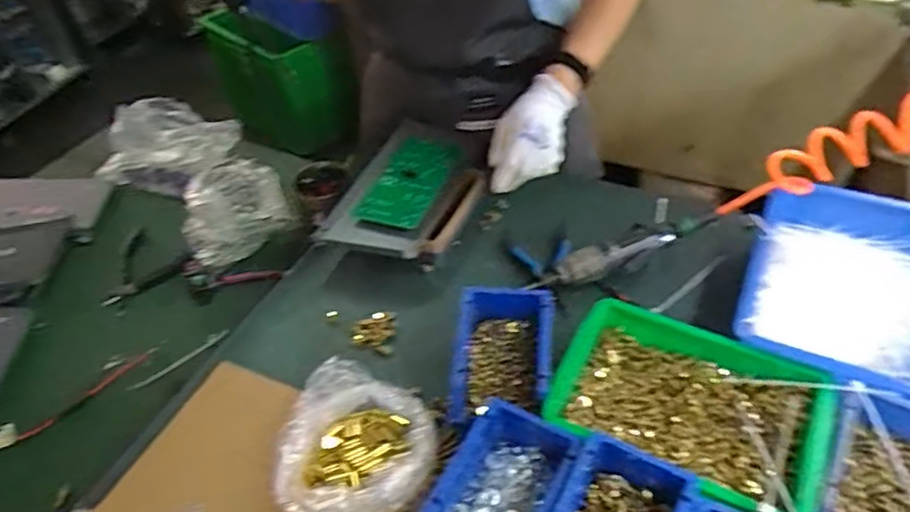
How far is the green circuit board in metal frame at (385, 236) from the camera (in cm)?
94.3
